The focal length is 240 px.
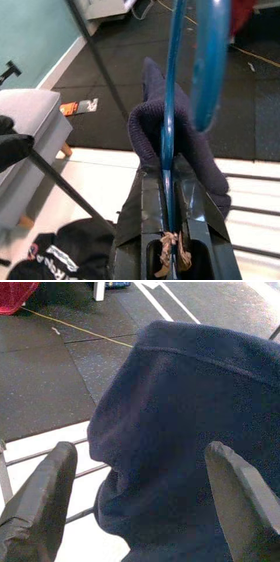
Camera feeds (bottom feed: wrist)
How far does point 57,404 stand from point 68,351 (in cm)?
28.7

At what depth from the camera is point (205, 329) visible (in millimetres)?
153

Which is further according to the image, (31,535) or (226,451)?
(226,451)

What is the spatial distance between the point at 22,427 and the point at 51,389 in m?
0.192

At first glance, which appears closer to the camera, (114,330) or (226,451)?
(226,451)

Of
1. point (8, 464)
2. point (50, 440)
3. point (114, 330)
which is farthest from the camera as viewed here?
point (114, 330)

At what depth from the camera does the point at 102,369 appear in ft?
3.325

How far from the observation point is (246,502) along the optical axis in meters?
0.073

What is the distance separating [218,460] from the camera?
9.3 centimetres

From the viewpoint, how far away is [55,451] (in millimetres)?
88

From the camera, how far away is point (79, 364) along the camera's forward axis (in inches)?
39.17

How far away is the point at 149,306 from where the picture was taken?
1394 millimetres

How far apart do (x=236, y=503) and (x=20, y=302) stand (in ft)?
3.993

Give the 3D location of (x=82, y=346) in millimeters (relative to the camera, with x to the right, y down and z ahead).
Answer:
(-263, -344, 1056)

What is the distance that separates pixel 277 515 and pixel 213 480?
3.2 cm

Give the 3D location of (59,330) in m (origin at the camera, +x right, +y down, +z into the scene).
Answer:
(-0.374, -0.426, 1.071)

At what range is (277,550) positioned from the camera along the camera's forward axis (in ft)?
0.209

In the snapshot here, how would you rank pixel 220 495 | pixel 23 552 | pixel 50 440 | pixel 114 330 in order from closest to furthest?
pixel 23 552
pixel 220 495
pixel 50 440
pixel 114 330

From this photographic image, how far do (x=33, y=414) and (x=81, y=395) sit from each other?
194mm

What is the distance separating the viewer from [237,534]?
0.076 m

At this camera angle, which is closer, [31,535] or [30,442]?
[31,535]

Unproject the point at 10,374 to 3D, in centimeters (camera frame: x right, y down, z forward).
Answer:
(-49.9, -18.1, 87.3)
